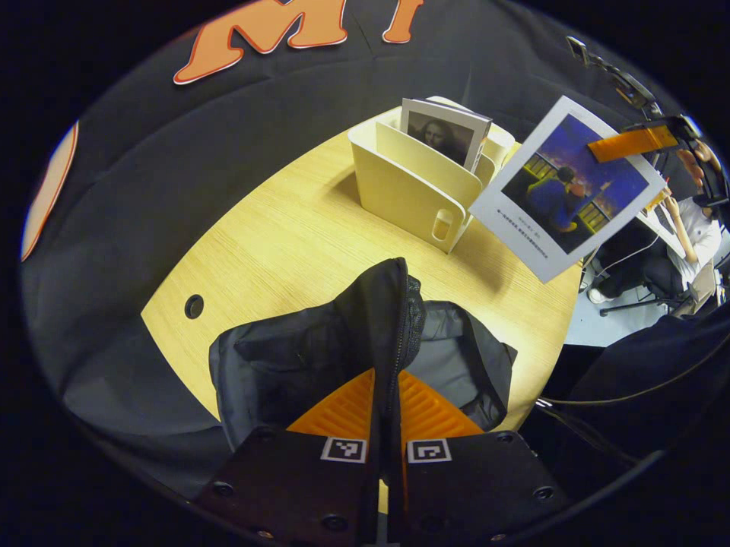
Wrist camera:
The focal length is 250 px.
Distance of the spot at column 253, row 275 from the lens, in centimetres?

About 44.2 centimetres

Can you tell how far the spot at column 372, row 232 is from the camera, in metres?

About 0.464 metres

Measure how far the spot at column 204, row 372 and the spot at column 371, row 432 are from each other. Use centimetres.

About 44.3 centimetres

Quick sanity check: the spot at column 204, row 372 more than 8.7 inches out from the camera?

Yes

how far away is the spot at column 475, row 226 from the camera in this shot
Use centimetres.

About 45.9 centimetres

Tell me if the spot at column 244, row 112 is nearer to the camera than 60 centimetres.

Yes

